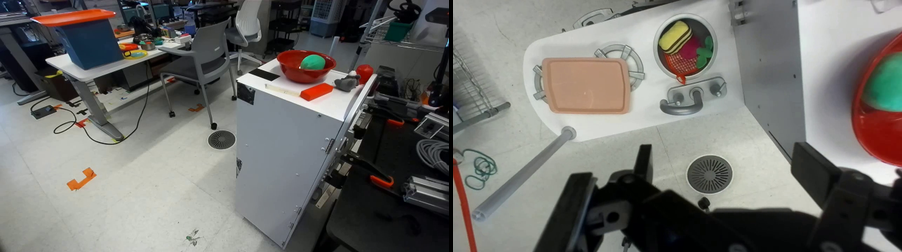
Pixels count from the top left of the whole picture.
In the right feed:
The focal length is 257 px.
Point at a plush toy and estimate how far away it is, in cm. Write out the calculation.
Location: (674, 34)
Opposite edges: (663, 50), (687, 25)
Size in pixels = sqrt((687 - 663)^2 + (50 - 25)^2) = 35 px
True size: about 8.5 cm
Distance from the camera = focal length * true size / size in pixels = 257 * 8.5 / 35 = 62.4 cm
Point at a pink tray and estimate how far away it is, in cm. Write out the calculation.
Location: (588, 86)
Opposite edges: (543, 86), (629, 86)
Size in pixels = 629 - 543 = 86 px
True size: about 22.7 cm
Distance from the camera = focal length * true size / size in pixels = 257 * 22.7 / 86 = 67.8 cm
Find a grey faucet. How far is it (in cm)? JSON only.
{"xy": [683, 109], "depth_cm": 56.2}
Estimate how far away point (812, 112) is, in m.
0.32
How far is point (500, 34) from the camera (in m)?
1.11
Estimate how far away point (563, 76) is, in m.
0.67
